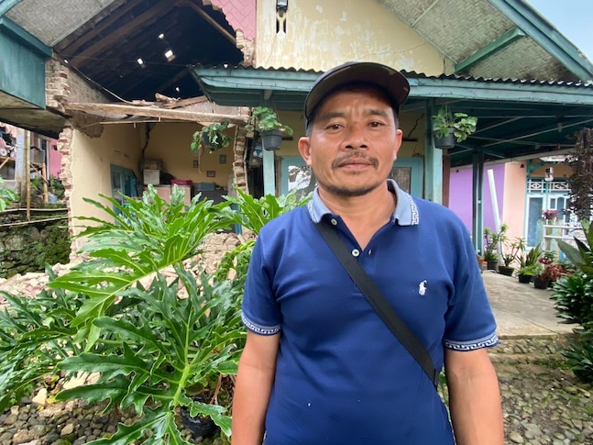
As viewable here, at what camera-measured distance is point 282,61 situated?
5463mm

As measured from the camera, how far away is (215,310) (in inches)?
85.3

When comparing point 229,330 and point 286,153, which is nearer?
point 229,330

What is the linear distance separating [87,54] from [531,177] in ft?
40.3

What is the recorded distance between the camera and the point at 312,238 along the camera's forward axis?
113cm

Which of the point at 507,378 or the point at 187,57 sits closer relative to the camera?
the point at 507,378

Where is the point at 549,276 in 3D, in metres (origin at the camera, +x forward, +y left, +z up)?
(6.56, -4.38, -0.95)

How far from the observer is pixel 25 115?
5.59m

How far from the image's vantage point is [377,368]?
1.05 meters

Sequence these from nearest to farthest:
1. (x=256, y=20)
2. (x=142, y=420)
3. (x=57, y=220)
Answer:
(x=142, y=420) < (x=256, y=20) < (x=57, y=220)

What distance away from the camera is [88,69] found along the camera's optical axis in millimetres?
6162

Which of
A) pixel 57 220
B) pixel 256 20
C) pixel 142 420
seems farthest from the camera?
pixel 57 220

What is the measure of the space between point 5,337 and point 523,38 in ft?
21.8

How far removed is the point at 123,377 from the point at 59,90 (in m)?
5.58

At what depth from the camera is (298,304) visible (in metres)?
1.06

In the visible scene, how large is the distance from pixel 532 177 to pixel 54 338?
42.3 ft

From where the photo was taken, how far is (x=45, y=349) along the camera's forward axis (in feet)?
8.25

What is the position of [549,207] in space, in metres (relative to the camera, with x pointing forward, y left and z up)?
(11.59, -7.74, 0.45)

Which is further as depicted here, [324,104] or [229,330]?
[229,330]

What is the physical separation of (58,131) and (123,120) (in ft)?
7.08

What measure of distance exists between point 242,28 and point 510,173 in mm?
9500

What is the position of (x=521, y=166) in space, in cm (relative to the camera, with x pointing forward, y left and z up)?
(1126, -673, 169)

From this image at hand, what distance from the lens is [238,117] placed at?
5.35 m
